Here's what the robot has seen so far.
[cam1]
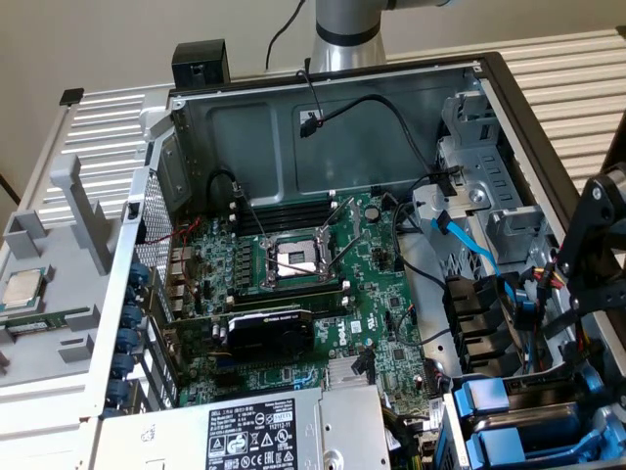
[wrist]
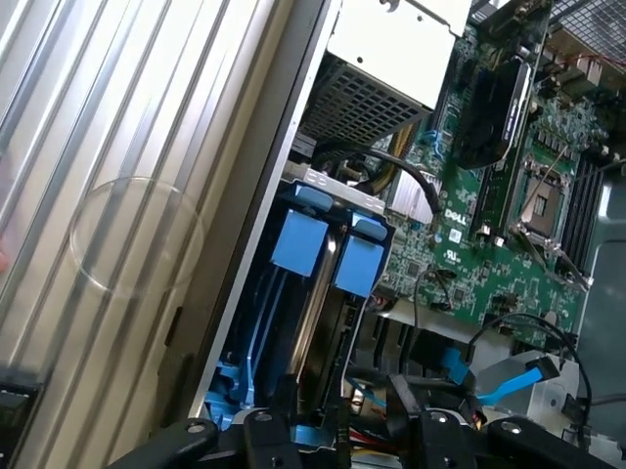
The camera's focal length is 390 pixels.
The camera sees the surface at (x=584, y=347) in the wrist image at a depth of 41.0 cm.
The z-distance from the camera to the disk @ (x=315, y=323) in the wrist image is 18.3 cm.
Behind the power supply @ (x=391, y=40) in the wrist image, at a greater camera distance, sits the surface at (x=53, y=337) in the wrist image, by 9.3 cm.
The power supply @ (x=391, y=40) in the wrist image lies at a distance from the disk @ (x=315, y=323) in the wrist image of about 14.1 cm.
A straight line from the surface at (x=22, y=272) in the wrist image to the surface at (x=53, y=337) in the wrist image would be 5.2 cm long.
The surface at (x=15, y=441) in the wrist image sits 24.8 cm from the camera.
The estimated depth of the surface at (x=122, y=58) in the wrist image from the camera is 29.8 cm.
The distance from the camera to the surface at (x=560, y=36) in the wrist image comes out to 38.8 cm.
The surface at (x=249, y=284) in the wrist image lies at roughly 19.9 cm from the camera.
